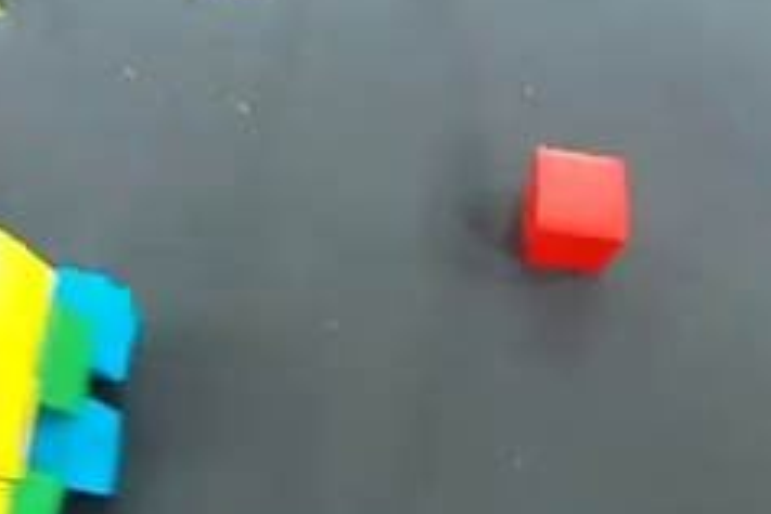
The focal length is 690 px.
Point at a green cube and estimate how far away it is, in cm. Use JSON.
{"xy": [66, 356], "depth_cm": 19.5}
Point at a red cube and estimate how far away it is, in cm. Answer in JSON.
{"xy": [580, 203], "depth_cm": 20.4}
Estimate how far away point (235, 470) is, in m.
0.227
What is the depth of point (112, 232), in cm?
25.5
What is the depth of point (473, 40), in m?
0.260
